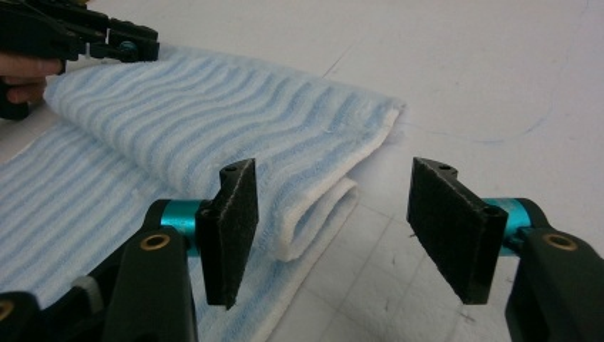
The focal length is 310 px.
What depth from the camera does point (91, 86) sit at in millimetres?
242

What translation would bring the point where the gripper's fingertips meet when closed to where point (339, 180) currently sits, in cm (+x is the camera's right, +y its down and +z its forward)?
(0.9, -0.2, 3.4)

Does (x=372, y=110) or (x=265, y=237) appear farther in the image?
(x=372, y=110)

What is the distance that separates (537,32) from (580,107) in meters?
0.073

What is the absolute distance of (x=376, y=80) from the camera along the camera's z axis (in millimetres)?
208

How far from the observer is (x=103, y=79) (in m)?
0.247

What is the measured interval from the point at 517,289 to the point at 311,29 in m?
0.253

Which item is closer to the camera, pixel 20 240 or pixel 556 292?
pixel 556 292

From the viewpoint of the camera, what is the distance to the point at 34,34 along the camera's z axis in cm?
22.5

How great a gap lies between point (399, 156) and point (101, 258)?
17.1 cm

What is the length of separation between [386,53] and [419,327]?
7.09 inches

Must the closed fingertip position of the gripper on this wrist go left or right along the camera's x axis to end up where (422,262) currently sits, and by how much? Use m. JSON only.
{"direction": "right", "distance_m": 0.042}

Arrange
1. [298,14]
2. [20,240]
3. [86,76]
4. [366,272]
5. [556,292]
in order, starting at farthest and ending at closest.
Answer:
[298,14]
[86,76]
[20,240]
[366,272]
[556,292]

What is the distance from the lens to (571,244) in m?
0.063

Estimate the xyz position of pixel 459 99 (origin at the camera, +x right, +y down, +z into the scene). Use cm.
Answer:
(9.3, -4.2, 18.1)

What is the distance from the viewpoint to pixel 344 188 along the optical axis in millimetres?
146

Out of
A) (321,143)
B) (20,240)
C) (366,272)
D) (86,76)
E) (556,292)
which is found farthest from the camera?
(86,76)

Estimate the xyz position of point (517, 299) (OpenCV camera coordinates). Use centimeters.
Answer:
(4.7, 2.8, 6.6)

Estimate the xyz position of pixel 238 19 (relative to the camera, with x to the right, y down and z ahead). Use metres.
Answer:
(-0.064, -0.154, 0.313)

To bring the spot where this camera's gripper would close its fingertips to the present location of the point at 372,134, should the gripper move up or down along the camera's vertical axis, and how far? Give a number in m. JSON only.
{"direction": "up", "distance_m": 0.026}

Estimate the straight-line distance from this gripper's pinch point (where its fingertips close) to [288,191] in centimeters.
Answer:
2.1

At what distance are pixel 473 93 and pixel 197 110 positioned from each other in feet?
0.570

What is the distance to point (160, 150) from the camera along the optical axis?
0.183 metres

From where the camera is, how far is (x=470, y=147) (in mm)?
159

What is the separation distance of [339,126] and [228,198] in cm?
11.6

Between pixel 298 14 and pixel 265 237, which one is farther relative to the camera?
pixel 298 14

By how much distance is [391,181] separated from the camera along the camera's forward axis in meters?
0.157
